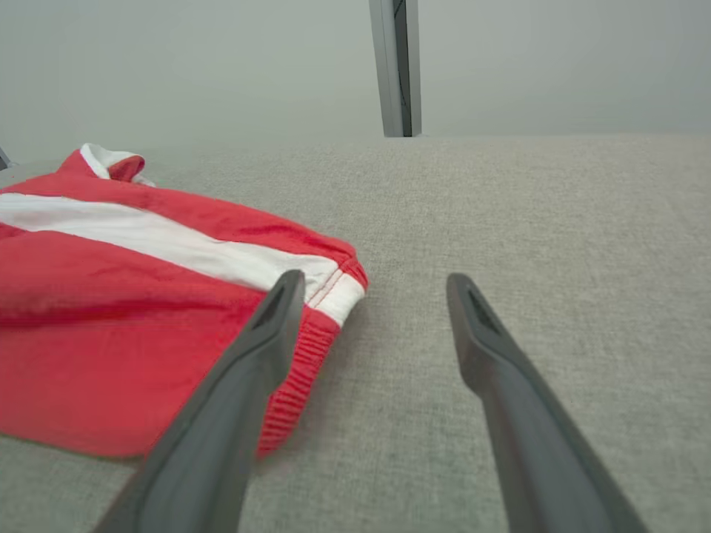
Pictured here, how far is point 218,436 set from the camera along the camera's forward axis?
0.206 feet

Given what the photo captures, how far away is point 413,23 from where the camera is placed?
21.28 inches

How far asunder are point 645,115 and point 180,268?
26.86 inches

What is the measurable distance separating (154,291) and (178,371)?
3.9 centimetres

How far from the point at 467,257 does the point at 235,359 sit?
0.15 m

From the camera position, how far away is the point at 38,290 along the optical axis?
0.17 metres

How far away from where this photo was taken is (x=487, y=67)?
0.55 m

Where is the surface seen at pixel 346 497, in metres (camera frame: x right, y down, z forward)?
(-0.003, 0.079, 0.124)

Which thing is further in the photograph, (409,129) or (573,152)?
(409,129)

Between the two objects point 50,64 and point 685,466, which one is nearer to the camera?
point 685,466

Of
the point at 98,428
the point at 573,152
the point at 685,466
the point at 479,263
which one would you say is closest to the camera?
the point at 685,466

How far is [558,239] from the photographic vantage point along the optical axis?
19.9cm

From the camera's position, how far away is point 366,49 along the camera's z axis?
1.904 ft

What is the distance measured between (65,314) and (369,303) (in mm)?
145

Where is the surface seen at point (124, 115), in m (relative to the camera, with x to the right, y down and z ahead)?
(-0.478, -0.314, 0.769)

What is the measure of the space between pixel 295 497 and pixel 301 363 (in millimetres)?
46

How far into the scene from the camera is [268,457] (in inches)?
5.40

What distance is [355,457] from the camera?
13.3 centimetres

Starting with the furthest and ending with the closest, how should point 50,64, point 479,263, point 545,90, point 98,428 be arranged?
point 50,64, point 545,90, point 479,263, point 98,428

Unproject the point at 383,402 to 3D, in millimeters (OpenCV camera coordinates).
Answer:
(11, 54, 145)

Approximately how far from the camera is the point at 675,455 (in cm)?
11.2

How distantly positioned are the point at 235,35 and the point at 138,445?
66.6cm

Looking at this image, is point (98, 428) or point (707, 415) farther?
point (98, 428)
